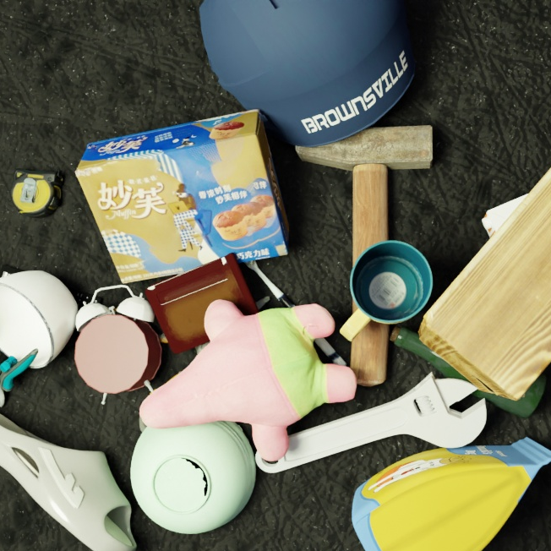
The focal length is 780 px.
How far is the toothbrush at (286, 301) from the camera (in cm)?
92.3
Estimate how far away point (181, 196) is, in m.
0.848
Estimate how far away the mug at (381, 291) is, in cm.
82.6
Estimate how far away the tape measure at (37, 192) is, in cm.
97.2
